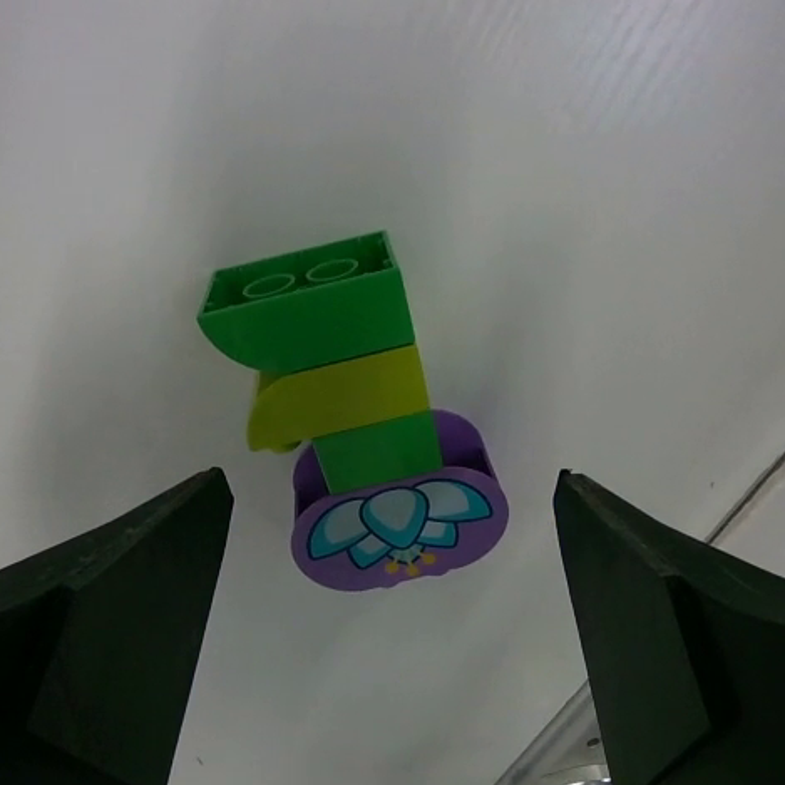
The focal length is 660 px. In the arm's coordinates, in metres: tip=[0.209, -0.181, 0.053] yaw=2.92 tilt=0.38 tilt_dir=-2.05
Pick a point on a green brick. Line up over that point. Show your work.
Green brick: at (400, 447)
Spot straight below the gripper: (384, 431)
Error right in the image ≈ 0.004 m
Error up in the image ≈ -0.005 m
Image right, in the arm's axes = (cos(yaw), sin(yaw)) = (cos(2.92), sin(2.92)) = (-0.976, 0.220)
Image up, in the arm's axes = (-sin(yaw), cos(yaw)) = (-0.220, -0.976)
Move = error right × image right + error up × image up = 0.004 × (-0.976, 0.220) + (-0.005) × (-0.220, -0.976) = (-0.003, 0.006) m
Goal = tip + move = (0.209, -0.181) + (-0.003, 0.006) = (0.206, -0.175) m
Distance to move = √((-0.003)² + 0.006²) = 0.007 m
Lined up before the move (within 0.02 m)? 0.007 < 0.02, so yes
